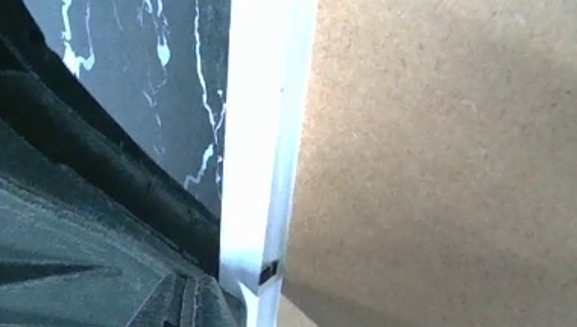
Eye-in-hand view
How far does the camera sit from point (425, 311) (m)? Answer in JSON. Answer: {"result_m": 0.121}
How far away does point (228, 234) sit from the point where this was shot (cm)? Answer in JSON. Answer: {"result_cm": 14.8}
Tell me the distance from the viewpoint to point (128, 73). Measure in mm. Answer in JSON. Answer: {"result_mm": 194}
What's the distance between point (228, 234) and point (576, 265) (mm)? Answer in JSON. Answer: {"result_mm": 74}
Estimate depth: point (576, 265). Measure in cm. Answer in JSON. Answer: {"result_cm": 9.8}
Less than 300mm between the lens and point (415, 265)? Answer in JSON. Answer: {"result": true}
